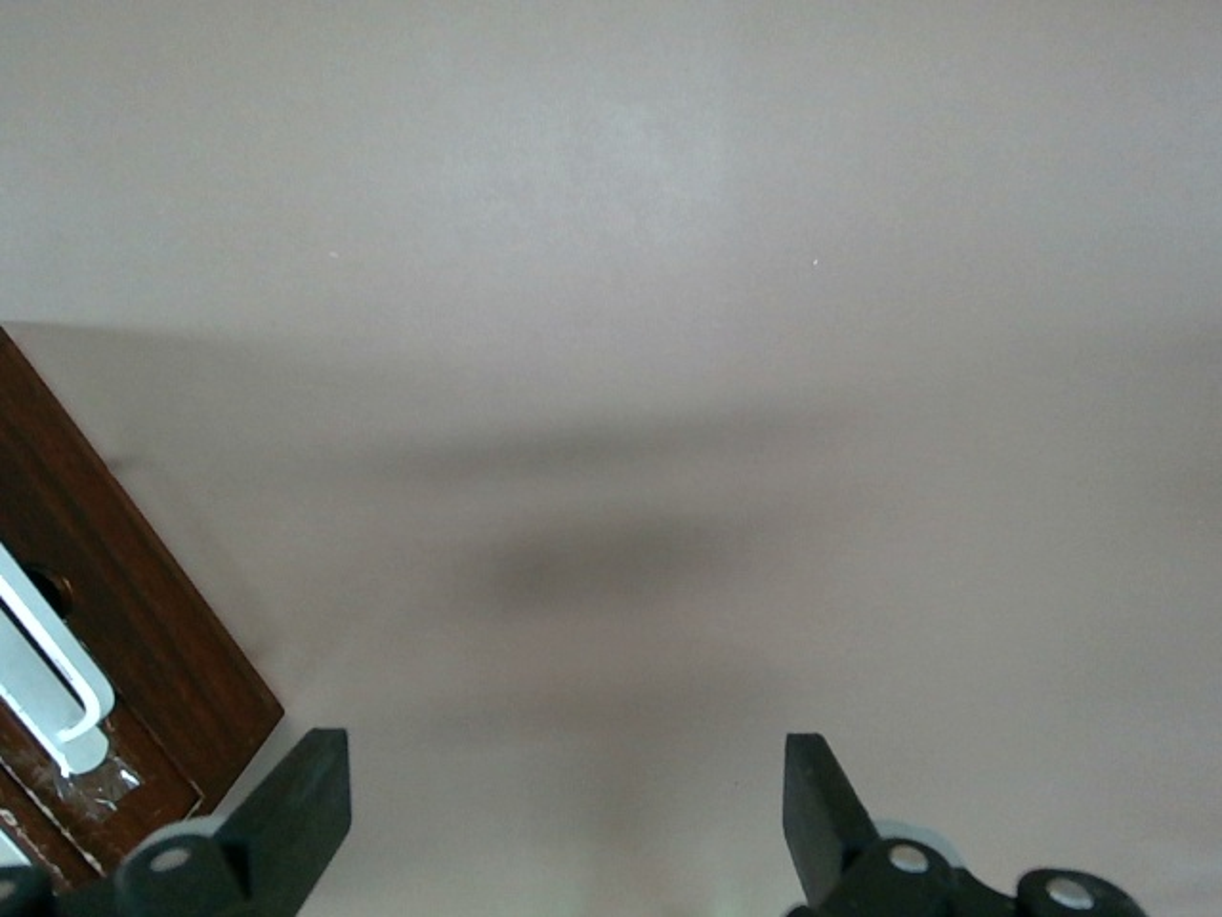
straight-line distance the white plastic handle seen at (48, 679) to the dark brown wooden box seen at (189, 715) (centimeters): 16
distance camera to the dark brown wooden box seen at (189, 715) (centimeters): 51
